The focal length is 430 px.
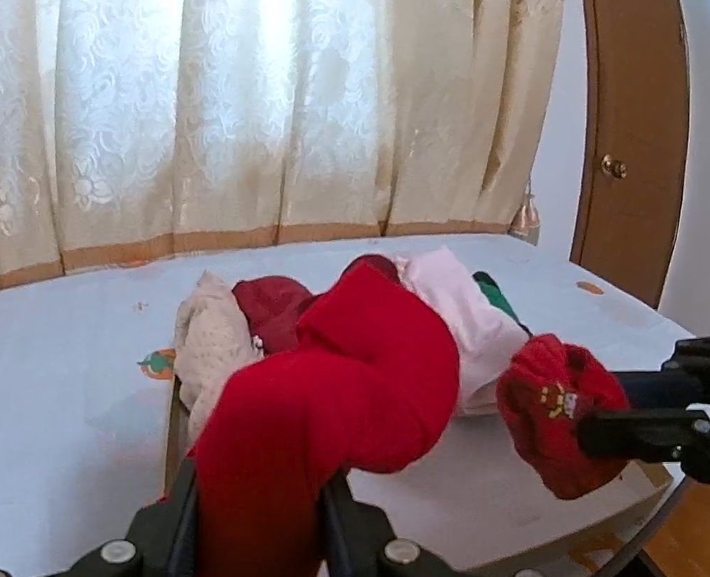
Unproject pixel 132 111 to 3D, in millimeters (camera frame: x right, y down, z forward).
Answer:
(-264, -239, 464)

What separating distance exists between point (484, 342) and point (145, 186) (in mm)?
462

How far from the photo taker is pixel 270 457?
0.099 meters

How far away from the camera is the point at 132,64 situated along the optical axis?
0.438m

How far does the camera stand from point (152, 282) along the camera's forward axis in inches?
19.39

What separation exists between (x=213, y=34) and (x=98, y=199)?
267 mm

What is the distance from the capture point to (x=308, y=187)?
0.634 metres

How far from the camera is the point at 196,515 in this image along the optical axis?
3.45 inches

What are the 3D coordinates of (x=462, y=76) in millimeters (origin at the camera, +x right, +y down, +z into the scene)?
(196, -359, 653)

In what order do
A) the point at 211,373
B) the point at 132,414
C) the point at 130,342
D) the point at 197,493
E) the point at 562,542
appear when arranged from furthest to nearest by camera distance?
the point at 130,342
the point at 132,414
the point at 211,373
the point at 562,542
the point at 197,493

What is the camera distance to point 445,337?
140 mm

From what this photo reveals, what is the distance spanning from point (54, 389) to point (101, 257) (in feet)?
0.976

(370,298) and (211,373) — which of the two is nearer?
(370,298)

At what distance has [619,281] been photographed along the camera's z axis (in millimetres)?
1261

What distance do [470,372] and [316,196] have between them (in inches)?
17.18

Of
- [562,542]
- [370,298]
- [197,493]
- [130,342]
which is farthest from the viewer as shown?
[130,342]

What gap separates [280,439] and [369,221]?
62.9 cm

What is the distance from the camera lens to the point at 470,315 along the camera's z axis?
0.984ft

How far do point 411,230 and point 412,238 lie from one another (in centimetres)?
2.0

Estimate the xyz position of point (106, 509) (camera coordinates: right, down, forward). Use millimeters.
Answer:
(-133, 120, 184)

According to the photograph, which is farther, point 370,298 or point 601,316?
point 601,316

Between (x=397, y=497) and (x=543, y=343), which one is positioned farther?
(x=397, y=497)

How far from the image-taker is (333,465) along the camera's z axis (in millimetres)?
106
